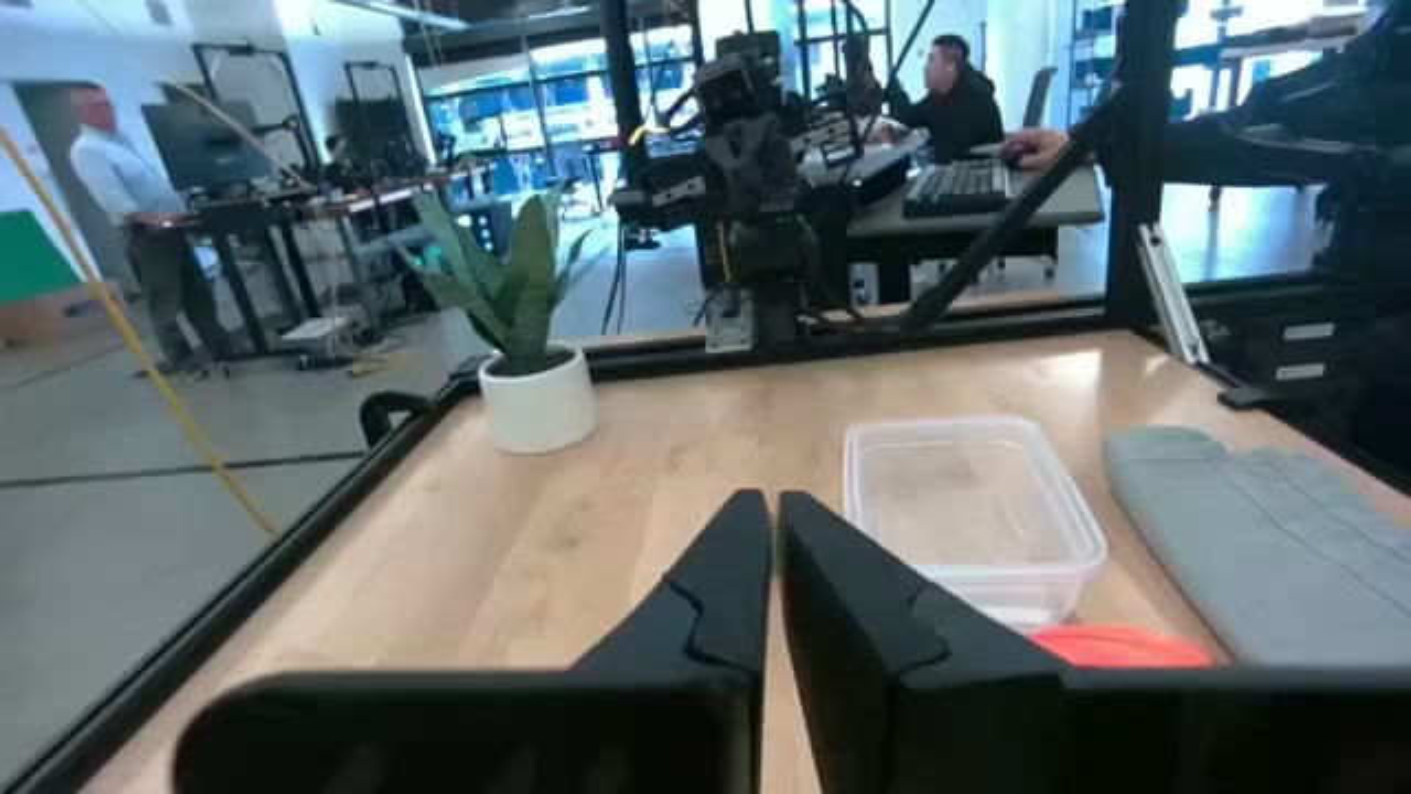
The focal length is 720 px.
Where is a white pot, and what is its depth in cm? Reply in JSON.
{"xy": [541, 406], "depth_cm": 61.8}
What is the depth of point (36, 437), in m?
3.354
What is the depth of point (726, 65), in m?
0.567
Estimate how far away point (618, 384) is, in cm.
76.3
